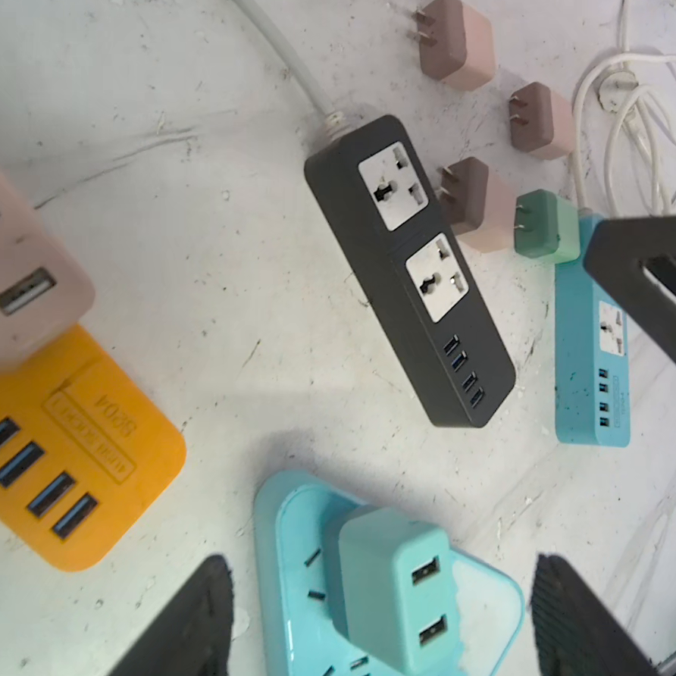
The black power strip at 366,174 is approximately 0.05 metres in width.
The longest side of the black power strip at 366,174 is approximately 0.16 metres.
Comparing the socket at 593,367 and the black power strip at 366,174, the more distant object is the socket.
